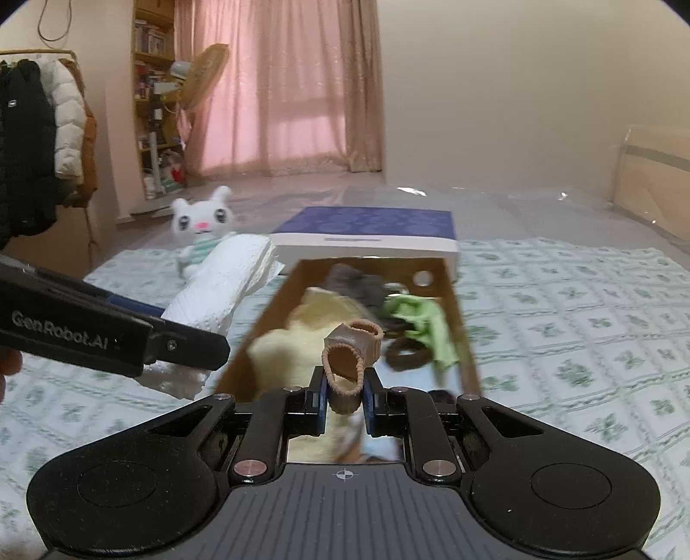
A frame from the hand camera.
**Which object, the surface at <513, 100> or the box located at <463, 346>, has more distance to the camera?**
surface at <513, 100>

**nearer the camera? the surface at <584, 141> or the surface at <437, 224>**
surface at <437, 224>

**How much distance separates the camera from the surface at <393, 322> (centimetres)? Just the number.**
38.9

**Which is closer: the surface at <211, 133>, the surface at <172, 442>?**
surface at <172, 442>

**How much distance lies between the surface at <393, 322> and the box located at <463, 346>, point to point (centimetres)? Just the number.**
11.4

**Depth of the surface at <92, 431> from the viewer (centimetres)? Just the number.**
25.5

**How far is the surface at <211, 133> to the surface at <92, 431> (centimetres)? Just the number.**
221.1

